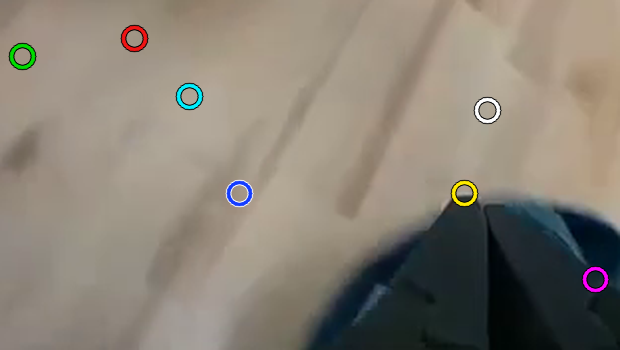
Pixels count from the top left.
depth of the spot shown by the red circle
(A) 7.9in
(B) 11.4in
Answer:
B
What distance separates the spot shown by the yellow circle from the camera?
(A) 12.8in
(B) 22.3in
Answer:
A
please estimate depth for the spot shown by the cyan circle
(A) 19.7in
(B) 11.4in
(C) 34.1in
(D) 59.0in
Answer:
B
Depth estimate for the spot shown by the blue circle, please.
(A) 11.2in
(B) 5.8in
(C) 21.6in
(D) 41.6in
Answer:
A
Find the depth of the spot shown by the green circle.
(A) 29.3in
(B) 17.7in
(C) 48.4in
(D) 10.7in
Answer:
D
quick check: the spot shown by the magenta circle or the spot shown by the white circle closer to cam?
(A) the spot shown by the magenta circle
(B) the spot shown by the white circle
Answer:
A
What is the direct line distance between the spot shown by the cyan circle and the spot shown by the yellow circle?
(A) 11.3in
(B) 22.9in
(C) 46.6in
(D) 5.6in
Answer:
D
